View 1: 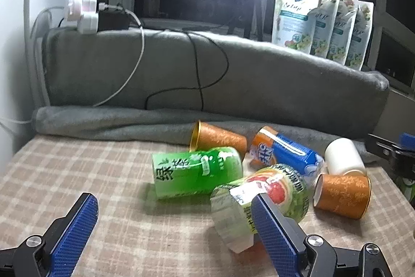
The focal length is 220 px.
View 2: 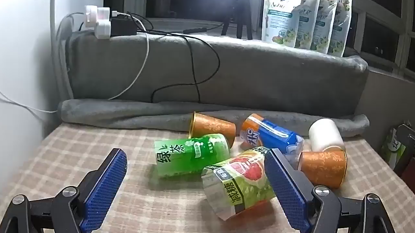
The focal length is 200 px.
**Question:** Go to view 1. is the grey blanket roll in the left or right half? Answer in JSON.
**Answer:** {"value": "right"}

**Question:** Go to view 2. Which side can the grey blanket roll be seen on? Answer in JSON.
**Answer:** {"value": "left"}

